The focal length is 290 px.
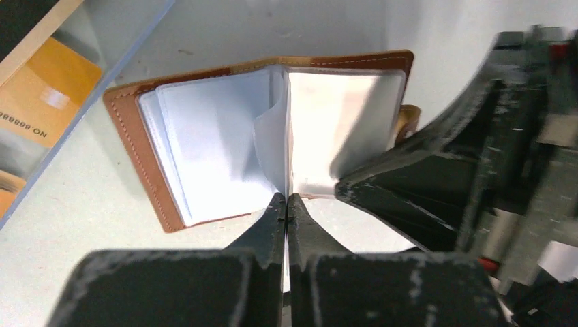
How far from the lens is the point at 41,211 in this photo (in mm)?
178

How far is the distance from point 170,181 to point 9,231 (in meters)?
0.105

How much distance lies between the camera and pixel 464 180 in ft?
0.433

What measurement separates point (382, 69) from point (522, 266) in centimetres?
11.0

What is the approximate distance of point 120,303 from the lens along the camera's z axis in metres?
0.031

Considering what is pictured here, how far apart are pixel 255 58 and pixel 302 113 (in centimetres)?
4.2

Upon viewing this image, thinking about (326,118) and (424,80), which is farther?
(424,80)

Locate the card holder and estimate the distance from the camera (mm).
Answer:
(146,171), 170 mm

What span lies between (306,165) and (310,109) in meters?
0.040

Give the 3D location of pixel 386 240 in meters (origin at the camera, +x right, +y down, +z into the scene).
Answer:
(0.100, 0.079, 0.305)

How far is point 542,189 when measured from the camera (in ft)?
0.315

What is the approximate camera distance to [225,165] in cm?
17.7

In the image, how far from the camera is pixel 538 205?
99mm

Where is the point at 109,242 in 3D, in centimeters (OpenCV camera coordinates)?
(-12.8, 5.5, 20.4)

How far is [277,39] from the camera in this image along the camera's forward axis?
168 millimetres

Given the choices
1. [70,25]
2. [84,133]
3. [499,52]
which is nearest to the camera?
[499,52]

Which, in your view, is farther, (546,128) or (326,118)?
(326,118)

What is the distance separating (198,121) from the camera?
160 mm
